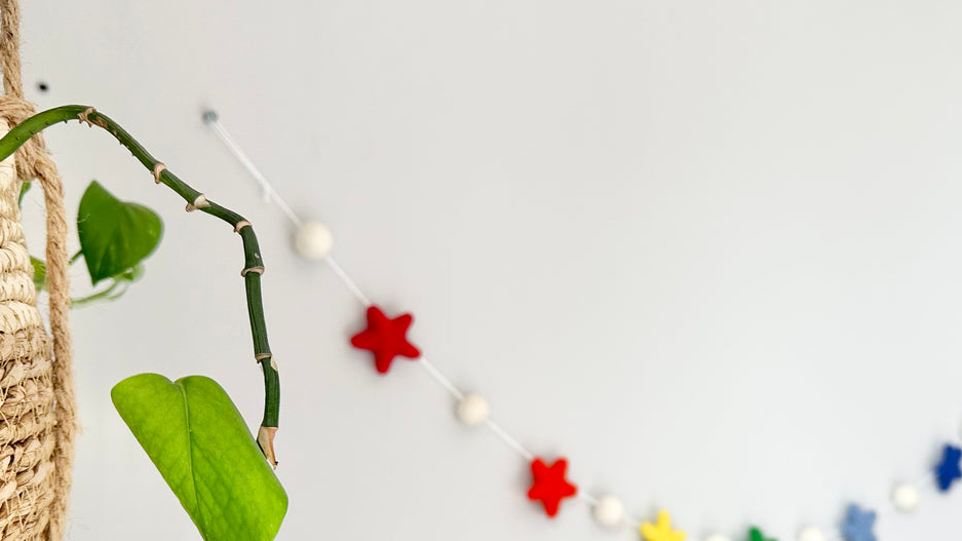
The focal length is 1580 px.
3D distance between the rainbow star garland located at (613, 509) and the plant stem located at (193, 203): 577 mm
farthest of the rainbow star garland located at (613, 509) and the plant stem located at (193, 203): The rainbow star garland
